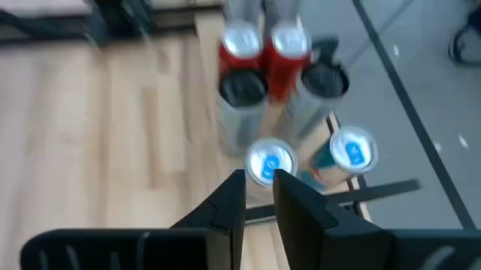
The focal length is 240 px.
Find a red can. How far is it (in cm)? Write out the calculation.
Position in the image: (241, 47)
Endpoints: (219, 48), (262, 48)
Size in pixels = 262 − 219 = 43 px
True size ≈ 5.6 cm
Distance = focal length × true size / size in pixels = 240 × 5.6 / 43 = 31.3 cm
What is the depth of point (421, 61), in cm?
166.8
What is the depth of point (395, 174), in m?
1.343
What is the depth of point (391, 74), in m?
1.608
